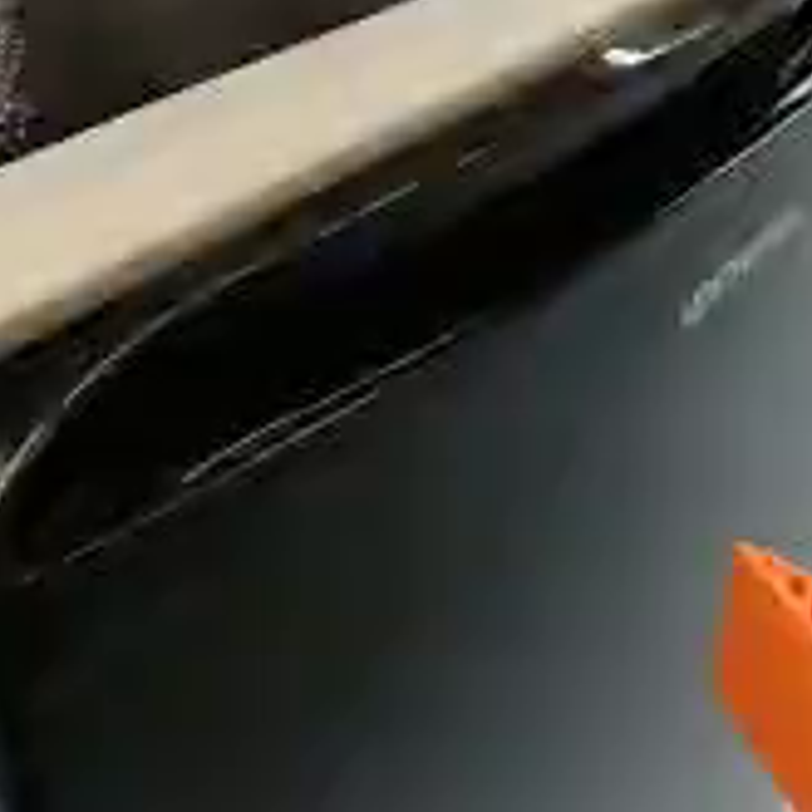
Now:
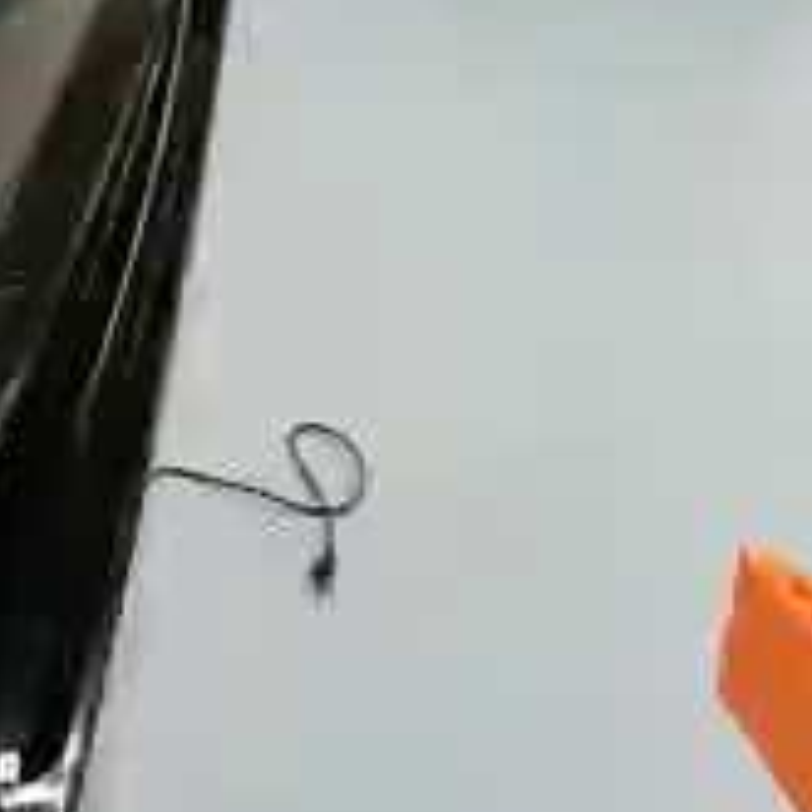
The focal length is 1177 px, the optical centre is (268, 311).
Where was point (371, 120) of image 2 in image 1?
hidden
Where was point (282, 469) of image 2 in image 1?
hidden
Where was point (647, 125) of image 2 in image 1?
out of view
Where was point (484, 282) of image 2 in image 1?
out of view
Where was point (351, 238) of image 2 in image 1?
hidden
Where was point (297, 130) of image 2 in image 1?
hidden
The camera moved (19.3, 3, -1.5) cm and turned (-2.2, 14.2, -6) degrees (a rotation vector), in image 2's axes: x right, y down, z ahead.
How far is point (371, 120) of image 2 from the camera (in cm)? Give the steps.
Match in image 1: hidden, so can't triangulate
Estimated depth ≈ 248.0 cm
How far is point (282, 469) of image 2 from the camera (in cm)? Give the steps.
Match in image 1: hidden, so can't triangulate
Estimated depth ≈ 144.8 cm
